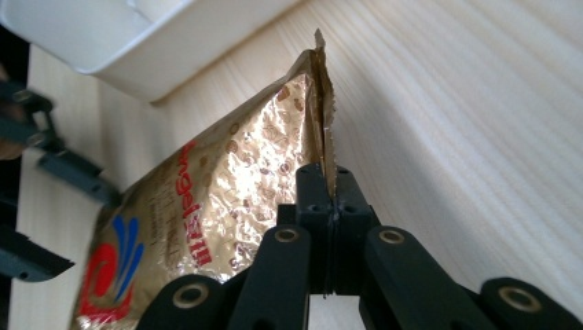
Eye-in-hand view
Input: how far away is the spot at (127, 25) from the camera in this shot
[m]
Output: Depth: 0.272 m.
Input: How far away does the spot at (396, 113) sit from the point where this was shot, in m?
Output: Somewhere near 0.151 m.
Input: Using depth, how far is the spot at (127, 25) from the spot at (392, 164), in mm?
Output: They're about 270 mm apart.
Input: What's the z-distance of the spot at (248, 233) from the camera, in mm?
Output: The camera is 108 mm from the spot at (248, 233).
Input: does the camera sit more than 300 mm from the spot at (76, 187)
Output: Nope
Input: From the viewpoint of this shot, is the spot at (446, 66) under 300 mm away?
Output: Yep
